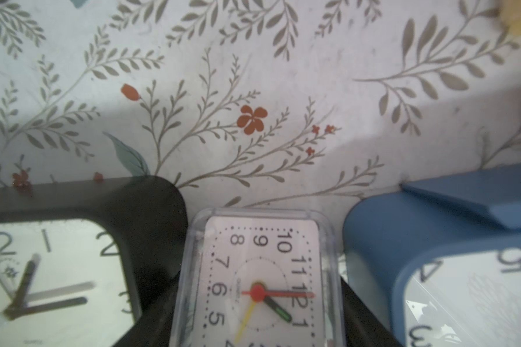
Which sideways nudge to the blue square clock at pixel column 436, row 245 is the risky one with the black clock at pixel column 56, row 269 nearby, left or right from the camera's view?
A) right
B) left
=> B) left
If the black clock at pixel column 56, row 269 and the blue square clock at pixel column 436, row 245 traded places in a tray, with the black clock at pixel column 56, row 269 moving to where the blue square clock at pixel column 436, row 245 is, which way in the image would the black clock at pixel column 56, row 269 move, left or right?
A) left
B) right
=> B) right
